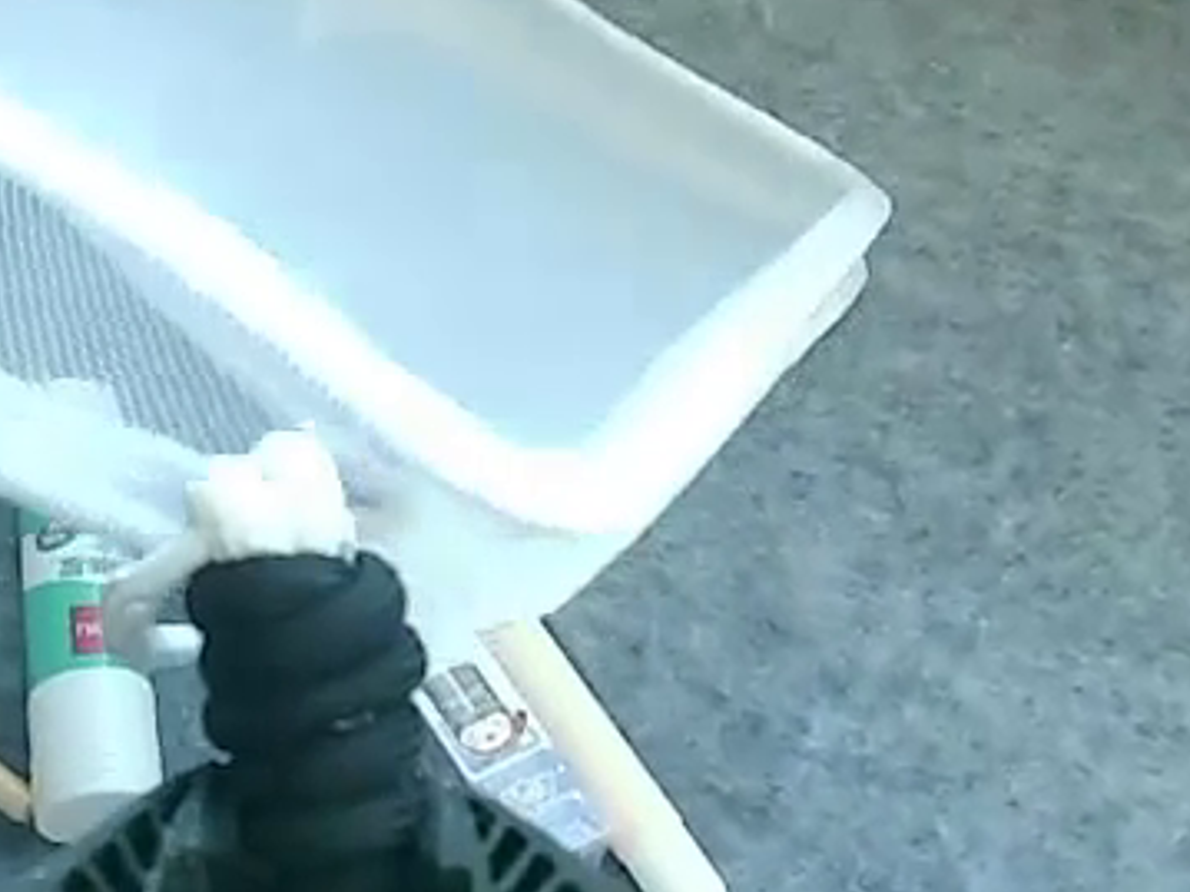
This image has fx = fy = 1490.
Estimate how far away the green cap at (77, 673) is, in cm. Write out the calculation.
Actual span: about 1.8 cm
Edges: (23, 677), (135, 669)
Span in the image = sqrt((135 - 23)^2 + (677 - 669)^2) = 112 px
Distance = focal length * actual span / span in the image = 1490 * 1.8 / 112 = 23.9 cm
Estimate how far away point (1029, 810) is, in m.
0.248
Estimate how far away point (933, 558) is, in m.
0.276
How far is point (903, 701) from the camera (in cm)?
25.8
